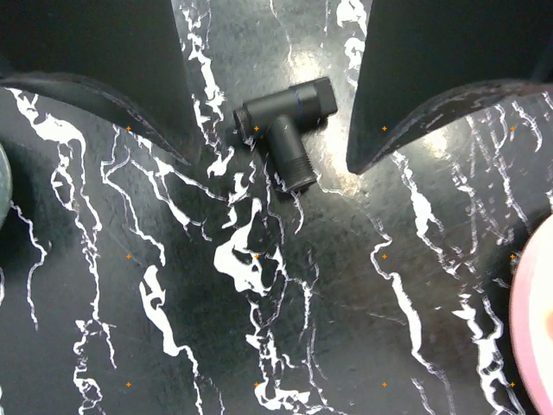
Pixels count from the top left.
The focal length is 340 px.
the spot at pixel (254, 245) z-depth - 20.9 cm
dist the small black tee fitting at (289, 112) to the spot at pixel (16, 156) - 16.9 cm
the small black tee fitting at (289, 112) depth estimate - 20.7 cm
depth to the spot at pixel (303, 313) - 20.4 cm
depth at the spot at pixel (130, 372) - 18.8 cm
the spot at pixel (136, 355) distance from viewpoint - 19.0 cm
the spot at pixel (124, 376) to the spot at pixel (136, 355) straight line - 1.3 cm
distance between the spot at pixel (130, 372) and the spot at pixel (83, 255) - 7.2 cm
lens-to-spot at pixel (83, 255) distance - 19.8 cm
